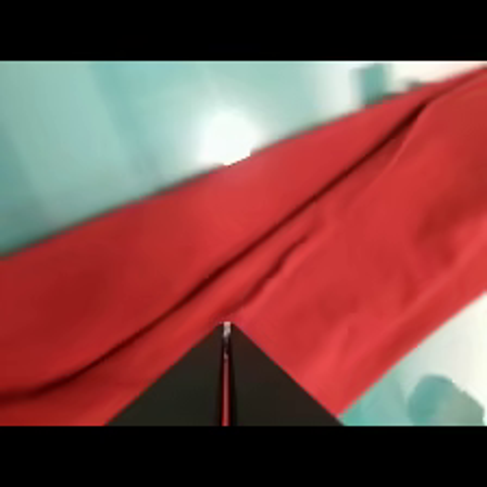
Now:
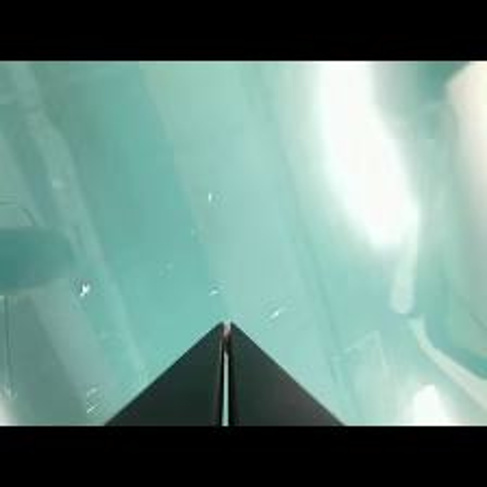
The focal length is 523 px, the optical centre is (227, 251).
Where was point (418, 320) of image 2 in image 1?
out of view
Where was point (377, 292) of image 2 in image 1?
out of view
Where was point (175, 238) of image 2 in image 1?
out of view
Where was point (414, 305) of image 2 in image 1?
out of view
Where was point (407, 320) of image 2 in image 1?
out of view
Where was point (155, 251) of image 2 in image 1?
out of view
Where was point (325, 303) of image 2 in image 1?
out of view
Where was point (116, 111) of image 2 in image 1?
out of view
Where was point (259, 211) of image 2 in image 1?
out of view
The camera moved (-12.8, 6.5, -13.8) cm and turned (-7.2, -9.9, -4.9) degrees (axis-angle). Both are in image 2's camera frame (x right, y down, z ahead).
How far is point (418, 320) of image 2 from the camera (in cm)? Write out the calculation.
In image 1: out of view, so can't triangulate
Estimated depth ~ 44.1 cm
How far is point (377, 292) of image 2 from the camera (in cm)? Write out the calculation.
In image 1: out of view, so can't triangulate
Estimated depth ~ 41.8 cm
